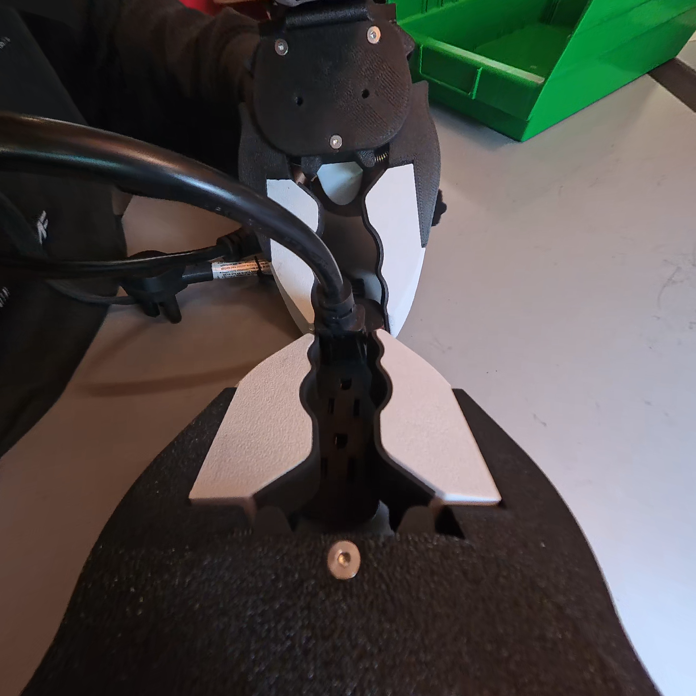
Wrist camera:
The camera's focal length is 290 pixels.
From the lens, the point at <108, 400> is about 184 mm away.
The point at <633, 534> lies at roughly 133 mm from the camera.
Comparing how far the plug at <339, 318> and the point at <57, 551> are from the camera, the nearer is the plug at <339, 318>.
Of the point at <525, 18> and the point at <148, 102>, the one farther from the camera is the point at <525, 18>.
